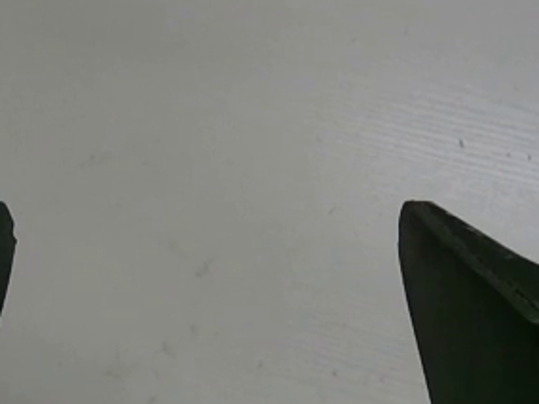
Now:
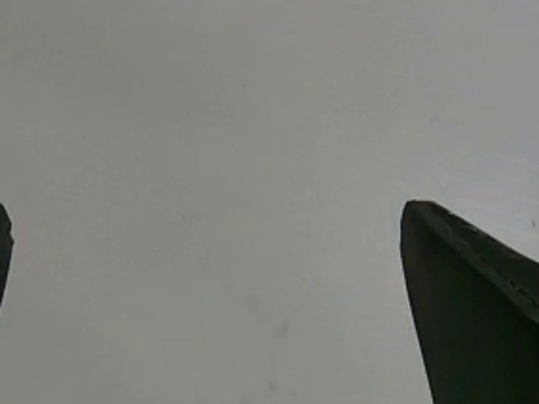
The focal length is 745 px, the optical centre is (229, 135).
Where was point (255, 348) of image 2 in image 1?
[174, 289]
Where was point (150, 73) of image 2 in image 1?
[48, 0]
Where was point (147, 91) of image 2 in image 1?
[45, 21]
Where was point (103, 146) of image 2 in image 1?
[1, 84]
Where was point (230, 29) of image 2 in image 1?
out of view
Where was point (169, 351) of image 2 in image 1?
[84, 299]
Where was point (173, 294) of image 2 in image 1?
[85, 239]
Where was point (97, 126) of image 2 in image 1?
out of view
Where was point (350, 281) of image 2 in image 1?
[271, 215]
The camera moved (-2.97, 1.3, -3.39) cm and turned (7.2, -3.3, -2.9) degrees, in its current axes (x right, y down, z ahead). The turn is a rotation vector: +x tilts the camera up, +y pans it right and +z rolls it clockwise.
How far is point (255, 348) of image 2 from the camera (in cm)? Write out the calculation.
Same point in image 1: (174, 289)
Lens distortion: small
Without the rotation = (174, 289) rotated by (-7.2, 3.3, 2.9) degrees = (206, 387)
Shift in x = 206 - 255 = -49 px
Pixels from centre = 206 - 229 = -23 px
Depth = (focal length * move right - pixels from centre * move ahead) / shift = (745 * (-2.97) - (-23) * (-3.39)) / (-49) = (-2212.65 - 77.97) / (-49) = -2290.62 / (-49) = 46.7 cm
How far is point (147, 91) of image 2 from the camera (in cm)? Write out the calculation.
Same point in image 1: (45, 21)
Lens distortion: small
Without the rotation = (45, 21) rotated by (-7.2, 3.3, 2.9) degrees = (95, 108)
Shift in x = 95 - 147 = -52 px
Pixels from centre = 95 - 229 = -134 px
Depth = (focal length * move right - pixels from centre * move ahead) / shift = (745 * (-2.97) - (-134) * (-3.39)) / (-52) = (-2212.65 - 454.26) / (-52) = -2666.91 / (-52) = 51.3 cm
